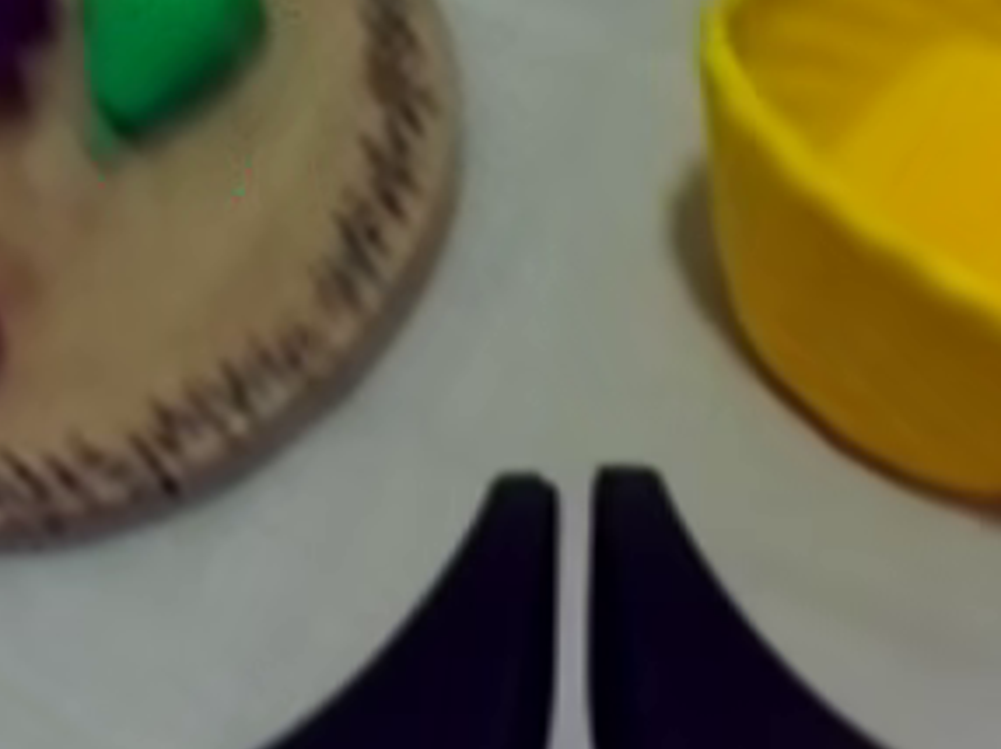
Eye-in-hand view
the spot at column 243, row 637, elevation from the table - 0.0 in
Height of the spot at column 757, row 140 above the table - 4.2 in
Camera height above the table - 14.4 in
